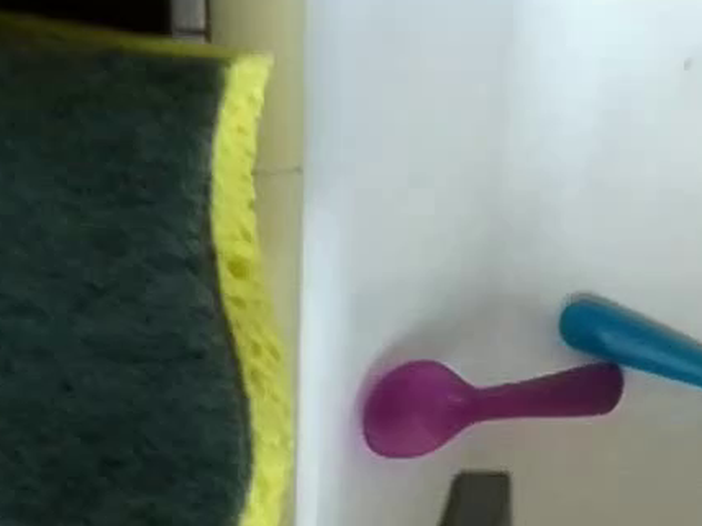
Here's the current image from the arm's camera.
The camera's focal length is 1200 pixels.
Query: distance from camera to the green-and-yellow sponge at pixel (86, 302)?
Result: That's 270 millimetres.
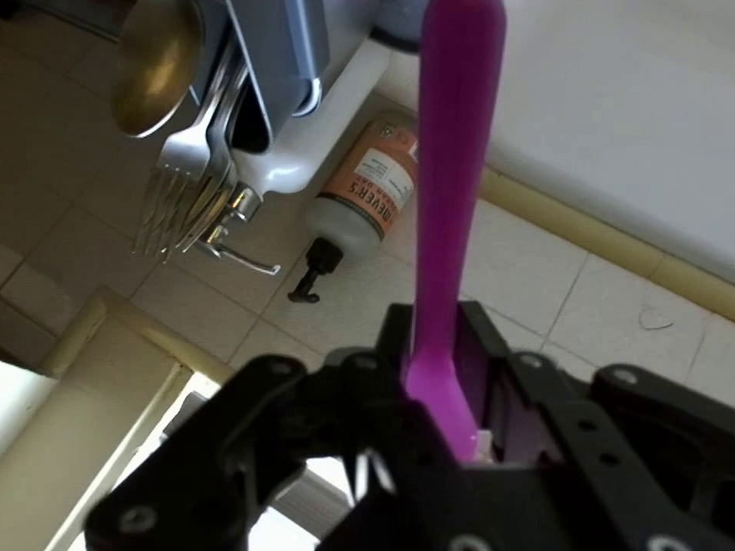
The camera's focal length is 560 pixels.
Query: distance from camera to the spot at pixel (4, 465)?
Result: That's 443 millimetres.
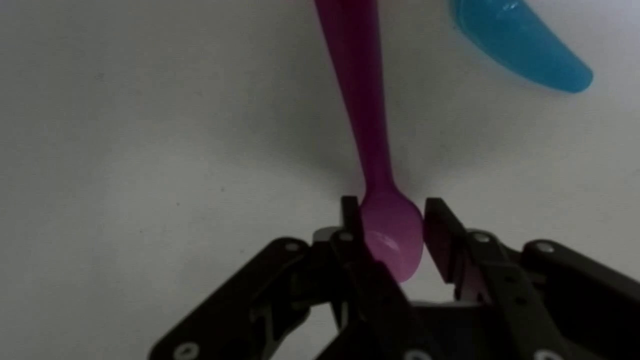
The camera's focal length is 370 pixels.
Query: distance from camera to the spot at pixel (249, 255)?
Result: That's 203 millimetres.
